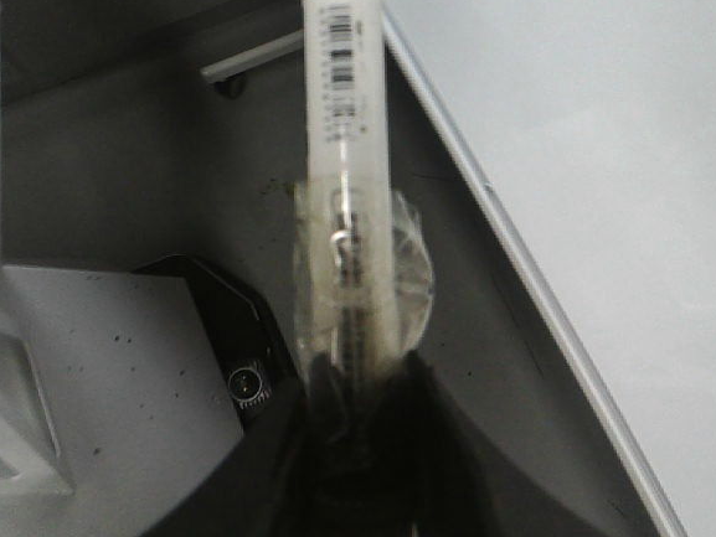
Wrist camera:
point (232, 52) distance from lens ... 122.9 centimetres.
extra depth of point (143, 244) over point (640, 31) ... 78.6 centimetres.
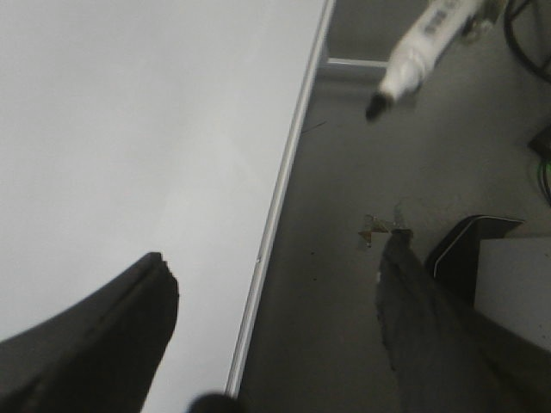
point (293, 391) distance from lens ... 103.8 centimetres.
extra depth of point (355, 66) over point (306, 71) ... 66.2 centimetres.
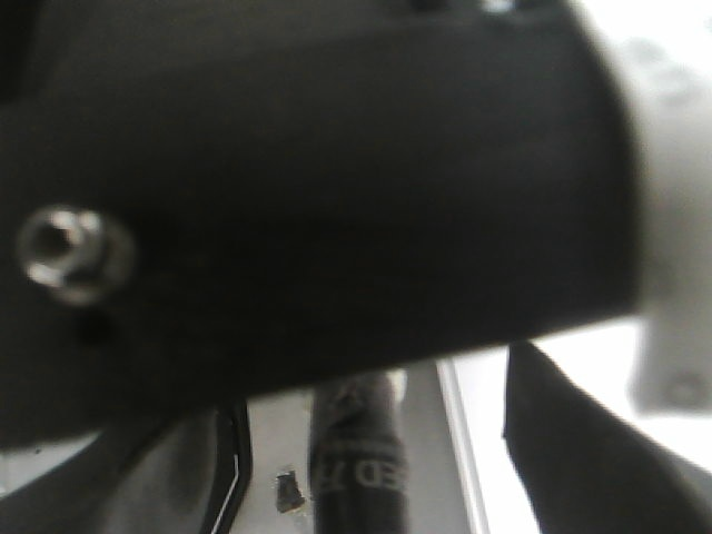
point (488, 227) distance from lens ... 8.6 centimetres.
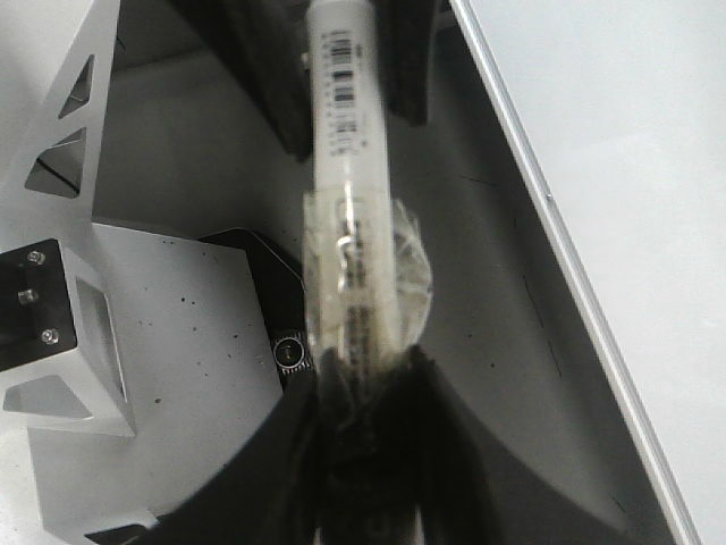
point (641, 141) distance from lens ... 36.4 centimetres.
